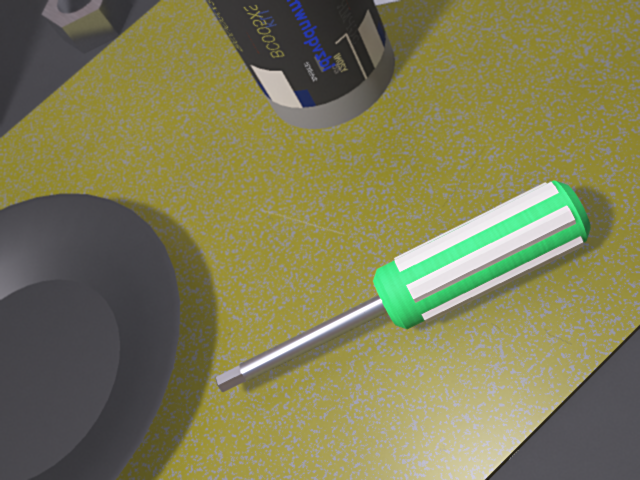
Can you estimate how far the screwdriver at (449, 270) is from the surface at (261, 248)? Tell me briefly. I'd say 92 mm.
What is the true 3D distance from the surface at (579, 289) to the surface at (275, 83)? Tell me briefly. About 145 mm apart.
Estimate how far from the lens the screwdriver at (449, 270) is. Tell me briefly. Estimated at 274 mm.
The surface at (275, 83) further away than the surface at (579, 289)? yes
